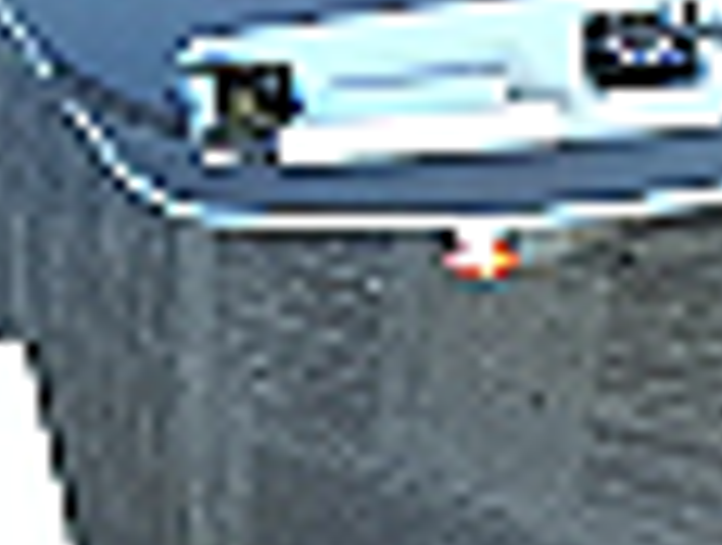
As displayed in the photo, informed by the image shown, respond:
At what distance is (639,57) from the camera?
1.269 feet

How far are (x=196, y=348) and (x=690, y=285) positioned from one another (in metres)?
0.394

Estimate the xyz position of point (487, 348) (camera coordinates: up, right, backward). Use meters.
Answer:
(-0.052, 0.089, -0.787)

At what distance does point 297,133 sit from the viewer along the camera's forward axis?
0.420 meters

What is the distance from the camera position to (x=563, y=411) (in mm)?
785

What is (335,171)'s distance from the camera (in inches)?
17.31

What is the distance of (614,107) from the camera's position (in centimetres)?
39.5

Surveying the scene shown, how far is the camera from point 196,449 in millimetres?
945

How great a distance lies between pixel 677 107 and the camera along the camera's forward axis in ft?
1.272

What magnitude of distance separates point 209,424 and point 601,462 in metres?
0.323

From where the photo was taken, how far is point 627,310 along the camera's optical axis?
28.85 inches

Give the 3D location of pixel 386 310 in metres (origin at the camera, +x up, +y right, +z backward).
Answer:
(-0.026, 0.018, -0.807)

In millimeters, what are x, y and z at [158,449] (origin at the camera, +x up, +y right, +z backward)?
(-150, -174, -962)

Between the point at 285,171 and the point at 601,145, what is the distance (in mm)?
128

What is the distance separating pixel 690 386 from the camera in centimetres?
73.9

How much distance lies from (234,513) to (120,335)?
0.180m

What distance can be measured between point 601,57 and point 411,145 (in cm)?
7.5

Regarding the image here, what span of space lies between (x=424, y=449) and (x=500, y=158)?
18.39 inches
